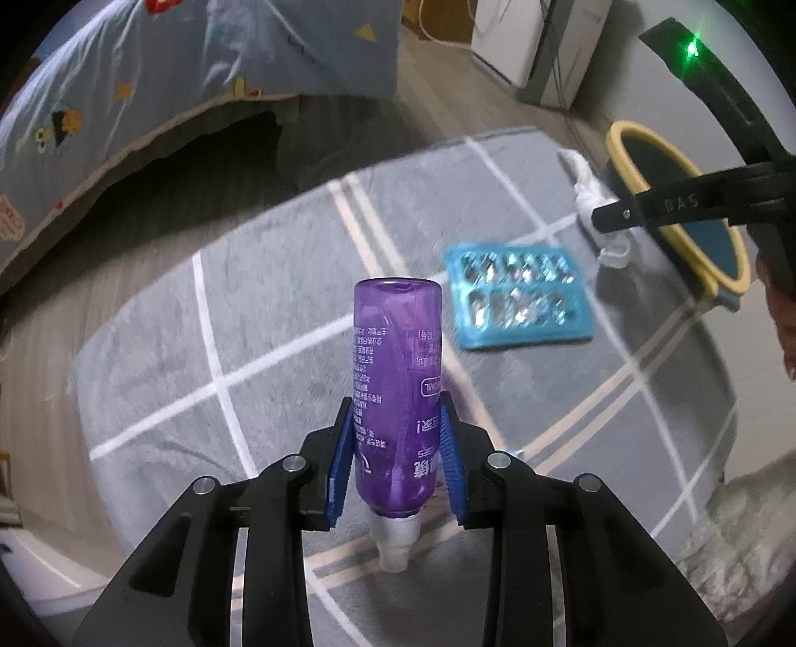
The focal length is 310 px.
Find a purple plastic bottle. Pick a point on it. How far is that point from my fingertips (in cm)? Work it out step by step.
Where the fingertips would meet: pixel (397, 408), depth: about 13.1 cm
Purple plastic bottle: pixel (396, 313), depth: about 9.6 cm
Ahead = object depth - fingertip depth = 9.6 - 13.1 = -3.5 cm
Right of the fingertips: about 0.0 cm
Down from the fingertips: about -3.9 cm
Distance = sqrt(ahead^2 + right^2 + down^2) = sqrt((-3.5)^2 + 0.0^2 + (-3.9)^2) = 5.2 cm
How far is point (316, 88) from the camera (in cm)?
34.0
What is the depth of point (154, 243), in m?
0.47
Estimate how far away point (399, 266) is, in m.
0.19
